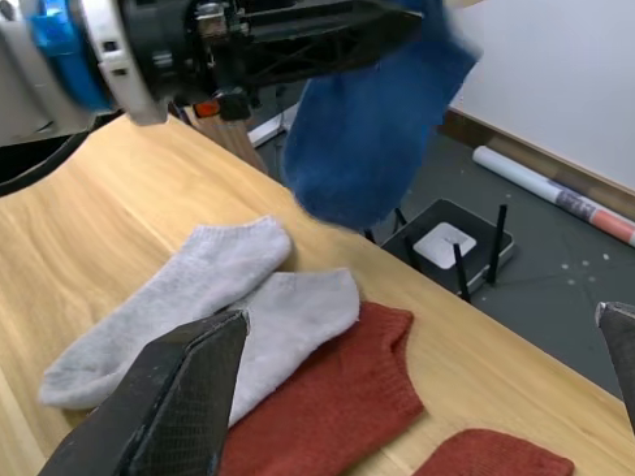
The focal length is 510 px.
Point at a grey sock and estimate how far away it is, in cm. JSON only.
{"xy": [221, 263], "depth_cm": 37.1}
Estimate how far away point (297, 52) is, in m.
0.189
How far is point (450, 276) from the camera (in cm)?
109.1
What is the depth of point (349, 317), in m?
0.307
